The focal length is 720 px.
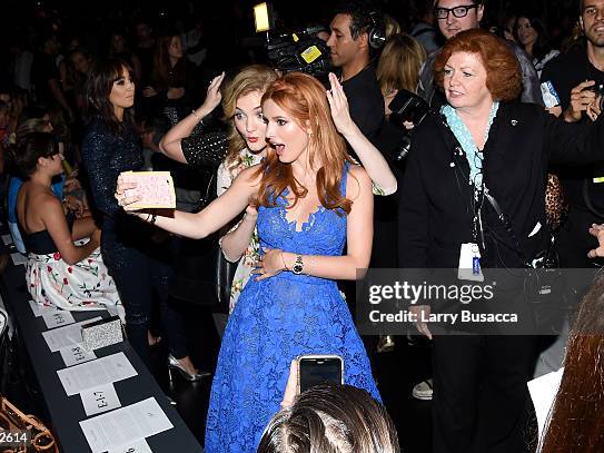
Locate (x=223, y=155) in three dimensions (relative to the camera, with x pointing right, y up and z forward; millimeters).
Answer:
(-345, 311, 3153)

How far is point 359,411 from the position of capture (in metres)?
1.22

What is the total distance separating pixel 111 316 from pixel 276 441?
234cm

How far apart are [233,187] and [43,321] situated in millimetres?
1575

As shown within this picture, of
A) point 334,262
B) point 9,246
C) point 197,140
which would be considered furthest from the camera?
point 9,246

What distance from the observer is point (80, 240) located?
430cm

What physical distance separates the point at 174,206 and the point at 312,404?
3.76 ft

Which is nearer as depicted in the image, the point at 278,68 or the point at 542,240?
the point at 542,240

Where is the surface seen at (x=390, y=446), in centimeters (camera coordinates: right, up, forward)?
(15, -36, 119)

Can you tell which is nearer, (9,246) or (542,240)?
(542,240)

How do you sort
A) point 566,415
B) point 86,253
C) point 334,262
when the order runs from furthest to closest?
point 86,253 → point 334,262 → point 566,415

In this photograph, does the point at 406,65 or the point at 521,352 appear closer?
the point at 521,352

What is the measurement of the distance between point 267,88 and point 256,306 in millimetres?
801

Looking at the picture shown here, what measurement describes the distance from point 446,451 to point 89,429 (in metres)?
1.39

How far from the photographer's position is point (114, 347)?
10.6ft

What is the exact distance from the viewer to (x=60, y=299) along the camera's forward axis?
3.71 metres

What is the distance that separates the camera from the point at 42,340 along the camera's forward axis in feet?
11.1

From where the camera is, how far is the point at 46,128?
13.7 ft

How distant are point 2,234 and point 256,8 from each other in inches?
113

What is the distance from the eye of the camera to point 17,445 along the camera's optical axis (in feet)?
8.07

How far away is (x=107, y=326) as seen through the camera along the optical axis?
3241 mm

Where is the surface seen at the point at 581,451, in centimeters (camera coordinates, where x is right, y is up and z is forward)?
(43, -34, 111)

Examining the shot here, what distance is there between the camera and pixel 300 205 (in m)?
2.57
